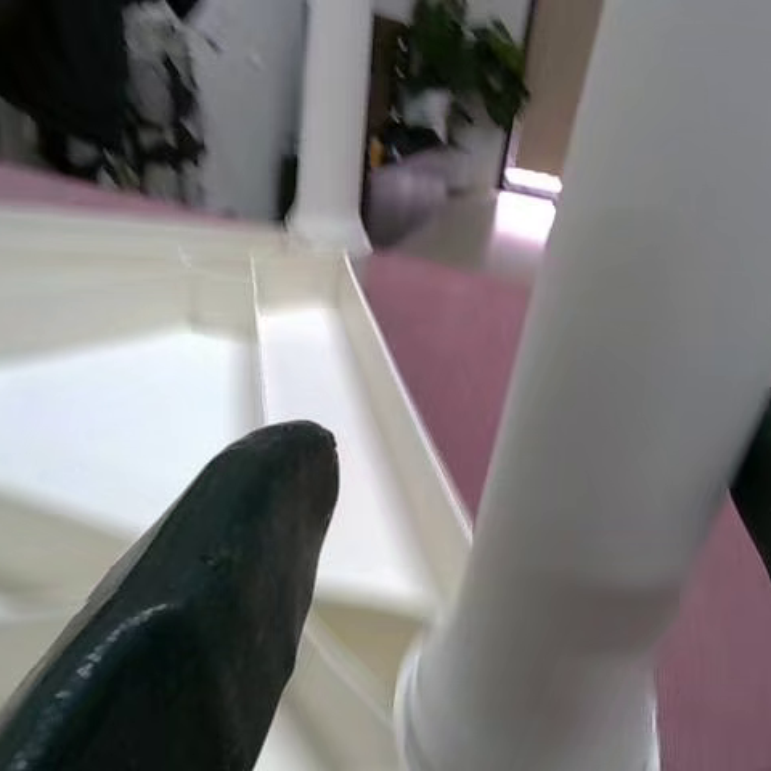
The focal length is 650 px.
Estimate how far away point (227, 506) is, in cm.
6.9
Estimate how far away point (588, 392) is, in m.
0.078
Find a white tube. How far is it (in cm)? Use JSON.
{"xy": [728, 116], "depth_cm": 6.2}
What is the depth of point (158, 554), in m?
0.062
